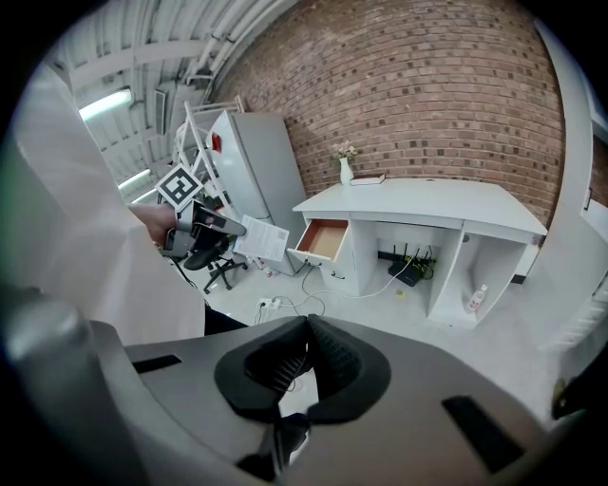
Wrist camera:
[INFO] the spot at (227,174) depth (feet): 3.9
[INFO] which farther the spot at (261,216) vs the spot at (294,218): spot at (294,218)
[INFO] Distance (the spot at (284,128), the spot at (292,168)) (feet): 1.3
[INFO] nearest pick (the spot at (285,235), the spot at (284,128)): spot at (285,235)
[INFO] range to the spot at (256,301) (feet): 4.6
